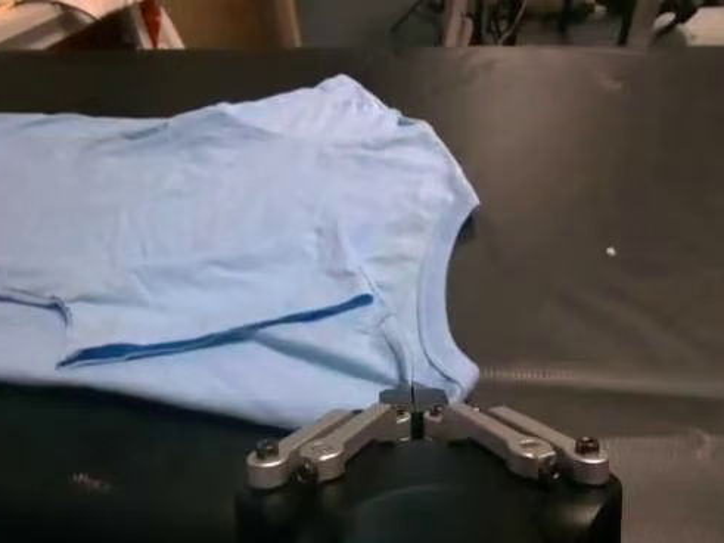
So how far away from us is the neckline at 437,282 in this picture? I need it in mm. Roughly 295 mm from the viewpoint.
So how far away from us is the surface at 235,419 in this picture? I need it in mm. Roughly 254 mm from the viewpoint.
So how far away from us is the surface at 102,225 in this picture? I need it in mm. Roughly 373 mm from the viewpoint.
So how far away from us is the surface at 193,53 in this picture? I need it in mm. Roughly 650 mm from the viewpoint.
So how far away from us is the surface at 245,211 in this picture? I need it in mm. Roughly 363 mm from the viewpoint.
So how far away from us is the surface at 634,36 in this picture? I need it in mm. Roughly 1467 mm from the viewpoint.
